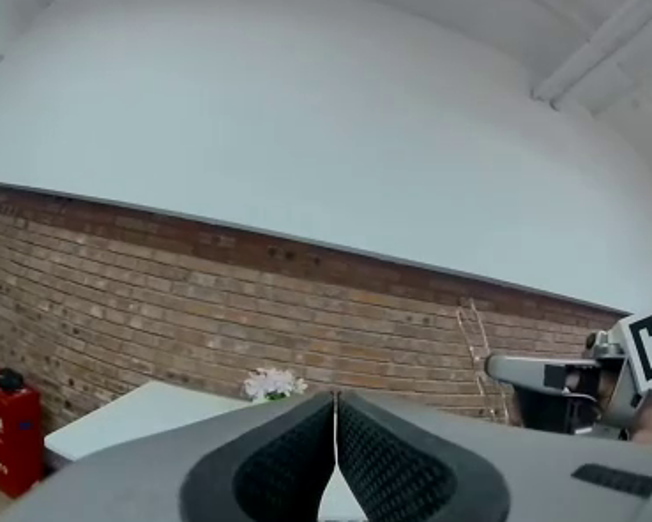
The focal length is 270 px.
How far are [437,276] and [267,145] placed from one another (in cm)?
94.7

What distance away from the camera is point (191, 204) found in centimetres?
95.0

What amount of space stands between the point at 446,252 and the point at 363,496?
1.107 meters

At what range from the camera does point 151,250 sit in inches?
40.44

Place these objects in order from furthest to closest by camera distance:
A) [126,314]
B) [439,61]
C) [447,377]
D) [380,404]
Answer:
[439,61]
[447,377]
[126,314]
[380,404]

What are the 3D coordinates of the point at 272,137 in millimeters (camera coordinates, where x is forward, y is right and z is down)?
(1041, -220, -515)

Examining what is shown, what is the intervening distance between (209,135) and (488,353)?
63.94 inches

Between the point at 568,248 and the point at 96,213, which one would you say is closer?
the point at 96,213

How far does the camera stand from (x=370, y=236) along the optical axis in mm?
1029

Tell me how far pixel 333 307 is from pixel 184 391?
69.0cm

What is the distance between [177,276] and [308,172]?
27.15 inches

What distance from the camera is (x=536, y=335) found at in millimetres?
1216

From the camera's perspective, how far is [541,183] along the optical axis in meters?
1.230

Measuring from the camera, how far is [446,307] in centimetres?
116.9

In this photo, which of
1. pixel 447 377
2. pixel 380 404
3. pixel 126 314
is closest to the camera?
pixel 380 404

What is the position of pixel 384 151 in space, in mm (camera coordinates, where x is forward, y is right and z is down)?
(1104, 254, -480)

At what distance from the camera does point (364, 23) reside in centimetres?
124.5

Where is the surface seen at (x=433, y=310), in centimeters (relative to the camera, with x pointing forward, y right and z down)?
(115.8, 49.2, 22.6)

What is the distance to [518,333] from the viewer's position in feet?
3.941

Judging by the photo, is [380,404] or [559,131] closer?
[380,404]

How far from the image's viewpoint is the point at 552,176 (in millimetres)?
1256

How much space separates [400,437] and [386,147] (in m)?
1.202

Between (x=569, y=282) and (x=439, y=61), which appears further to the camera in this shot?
(x=439, y=61)
